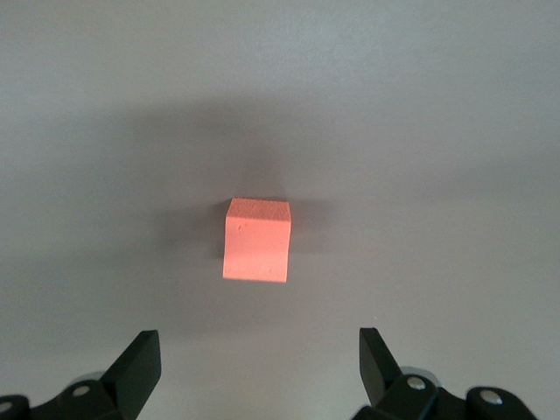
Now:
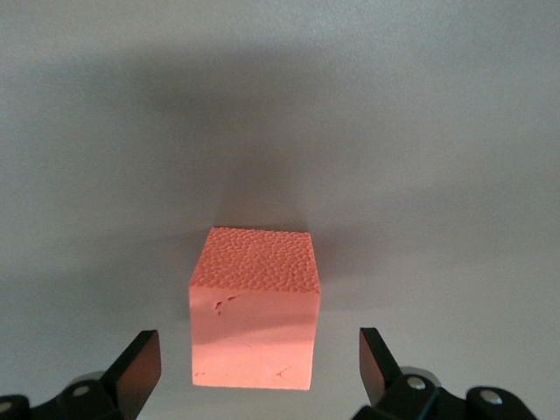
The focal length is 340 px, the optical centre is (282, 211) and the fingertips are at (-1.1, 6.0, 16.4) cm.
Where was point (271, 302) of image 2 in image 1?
[266, 227]
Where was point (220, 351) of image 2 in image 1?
[239, 256]
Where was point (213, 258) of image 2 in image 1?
[236, 208]
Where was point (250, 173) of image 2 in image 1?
[256, 168]
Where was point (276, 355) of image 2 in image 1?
[268, 259]
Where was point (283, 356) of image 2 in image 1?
[272, 259]
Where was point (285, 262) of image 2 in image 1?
[274, 212]
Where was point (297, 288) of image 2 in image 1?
[280, 220]
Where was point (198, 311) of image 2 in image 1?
[229, 231]
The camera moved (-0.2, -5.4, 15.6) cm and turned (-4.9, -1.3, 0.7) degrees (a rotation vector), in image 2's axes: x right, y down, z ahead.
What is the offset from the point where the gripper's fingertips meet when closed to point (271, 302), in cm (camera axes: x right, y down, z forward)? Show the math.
Same point in image 1: (266, 227)
Lens distortion: small
Without the rotation = (266, 227) rotated by (4.9, 1.3, -0.7) degrees = (274, 198)
Shift in y = 198 - 302 = -104 px
Pixels from centre = 198 - 211 = -13 px
Depth = (focal length · move down - pixels from centre · move ahead) / shift = (340 · (-5.4) - (-13) · 15.6) / (-104) = (-1836 - (-202.8)) / (-104) = -1633.2 / (-104) = 15.7 cm
Right of the camera = (x - centre x) · depth / focal length = (271 - 282) · 15.7 / 340 = -0.5 cm
Down from the camera = (y - centre y) · depth / focal length = (302 - 211) · 15.7 / 340 = 4.2 cm
From the fingertips = (right, down, depth) - fingertips = (-0.5, 4.2, 15.7) - (-1.1, 6.0, 16.4) = (0.6, -1.8, -0.7) cm
Would closing now pinch that exact spot? maybe
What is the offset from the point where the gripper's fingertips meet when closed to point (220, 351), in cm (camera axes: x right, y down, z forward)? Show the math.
Same point in image 1: (239, 256)
Lens distortion: small
Without the rotation = (239, 256) rotated by (4.9, 1.3, -0.7) degrees = (247, 227)
Shift in y = 227 - 351 = -124 px
Pixels from centre = 227 - 211 = 16 px
Depth = (focal length · move down - pixels from centre · move ahead) / shift = (340 · (-5.4) - 16 · 15.6) / (-124) = (-1836 - 249.6) / (-124) = -2085.6 / (-124) = 16.8 cm
Right of the camera = (x - centre x) · depth / focal length = (220 - 282) · 16.8 / 340 = -3.1 cm
Down from the camera = (y - centre y) · depth / focal length = (351 - 211) · 16.8 / 340 = 6.9 cm
From the fingertips = (right, down, depth) - fingertips = (-3.1, 6.9, 16.8) - (-1.1, 6.0, 16.4) = (-2.0, 0.9, 0.4) cm
Would closing now pinch that exact spot? maybe
